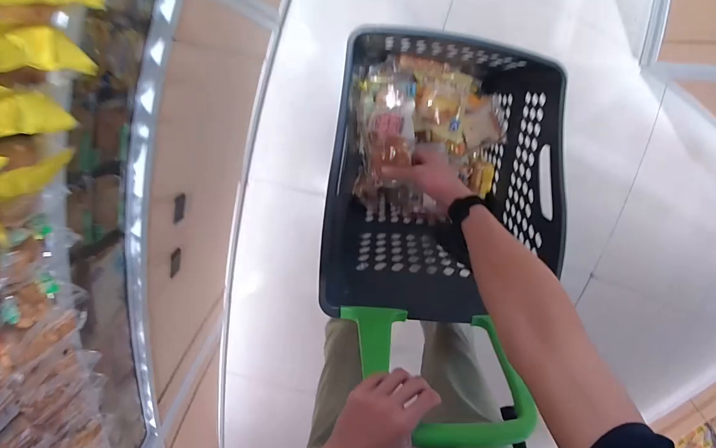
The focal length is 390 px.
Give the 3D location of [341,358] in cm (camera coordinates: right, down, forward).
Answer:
(-3.2, 25.2, 70.0)

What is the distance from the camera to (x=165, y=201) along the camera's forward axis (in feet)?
1.921

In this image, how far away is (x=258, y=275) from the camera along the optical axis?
1.276 m

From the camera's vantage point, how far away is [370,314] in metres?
0.561

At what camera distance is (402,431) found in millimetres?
367

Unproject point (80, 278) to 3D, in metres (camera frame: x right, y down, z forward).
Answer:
(-0.360, 0.057, 0.402)

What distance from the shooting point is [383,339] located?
52.9 cm

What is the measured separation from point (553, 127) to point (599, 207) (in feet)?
2.308

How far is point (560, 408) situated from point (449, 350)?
1.431 ft

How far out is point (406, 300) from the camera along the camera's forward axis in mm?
735

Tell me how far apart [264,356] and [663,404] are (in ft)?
6.566

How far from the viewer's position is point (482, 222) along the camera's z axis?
17.66 inches

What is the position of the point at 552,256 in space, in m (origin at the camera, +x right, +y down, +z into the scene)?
(0.322, 0.047, 0.583)

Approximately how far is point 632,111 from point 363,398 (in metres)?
1.248

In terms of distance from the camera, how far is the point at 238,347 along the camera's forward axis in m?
1.370

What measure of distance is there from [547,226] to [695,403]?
5.692 ft

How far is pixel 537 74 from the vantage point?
0.653 m
